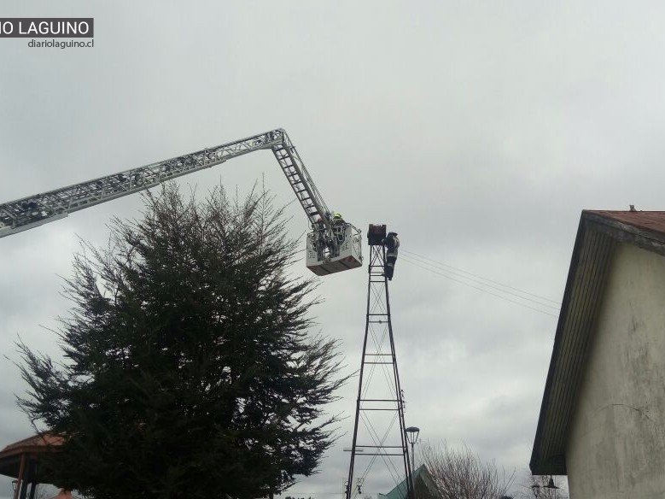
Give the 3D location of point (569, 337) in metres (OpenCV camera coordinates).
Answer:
(5.39, 2.01, 14.63)

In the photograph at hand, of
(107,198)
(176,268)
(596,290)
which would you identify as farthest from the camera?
(107,198)

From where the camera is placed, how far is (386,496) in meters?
46.2

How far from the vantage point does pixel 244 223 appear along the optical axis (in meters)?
18.3

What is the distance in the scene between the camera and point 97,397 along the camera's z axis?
14.8 metres

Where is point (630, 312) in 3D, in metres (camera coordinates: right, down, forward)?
(5.85, 1.23, 12.63)

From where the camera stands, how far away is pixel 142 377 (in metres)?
14.8

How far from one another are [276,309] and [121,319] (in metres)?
3.92

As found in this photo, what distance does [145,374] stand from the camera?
45.9 ft

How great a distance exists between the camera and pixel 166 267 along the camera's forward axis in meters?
16.5

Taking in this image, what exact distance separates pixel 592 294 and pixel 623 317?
1.18 meters

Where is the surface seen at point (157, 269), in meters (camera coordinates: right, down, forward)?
(-4.40, 0.50, 16.38)

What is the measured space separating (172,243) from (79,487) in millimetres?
6244

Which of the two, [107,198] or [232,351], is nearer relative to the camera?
[232,351]

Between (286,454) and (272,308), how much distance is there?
3.71 m

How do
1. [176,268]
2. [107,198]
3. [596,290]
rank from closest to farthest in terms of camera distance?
1. [596,290]
2. [176,268]
3. [107,198]

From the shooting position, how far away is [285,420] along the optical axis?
52.6 feet

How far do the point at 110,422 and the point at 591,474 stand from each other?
10.8 m

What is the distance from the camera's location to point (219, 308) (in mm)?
16287

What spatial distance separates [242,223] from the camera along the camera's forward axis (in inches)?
721

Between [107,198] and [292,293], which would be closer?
[292,293]

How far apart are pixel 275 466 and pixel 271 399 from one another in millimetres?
2043

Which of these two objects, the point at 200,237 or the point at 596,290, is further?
the point at 200,237
